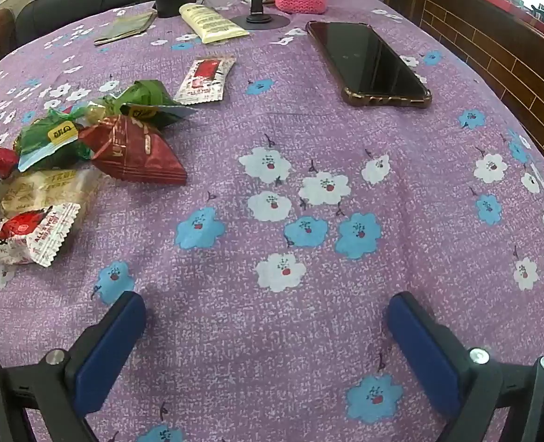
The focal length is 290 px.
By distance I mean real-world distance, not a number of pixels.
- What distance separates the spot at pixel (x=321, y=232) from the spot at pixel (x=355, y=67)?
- approximately 15.8 cm
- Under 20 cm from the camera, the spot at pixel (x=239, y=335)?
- yes
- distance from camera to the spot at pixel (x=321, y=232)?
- approximately 13.0 cm
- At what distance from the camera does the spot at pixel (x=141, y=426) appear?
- approximately 8.0 cm
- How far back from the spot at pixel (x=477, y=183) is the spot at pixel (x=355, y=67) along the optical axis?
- approximately 6.2 cm
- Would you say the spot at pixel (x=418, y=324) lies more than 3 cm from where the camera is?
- yes
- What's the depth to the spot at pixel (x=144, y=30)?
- approximately 30.7 cm
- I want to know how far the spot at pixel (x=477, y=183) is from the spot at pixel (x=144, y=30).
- approximately 42.3 cm
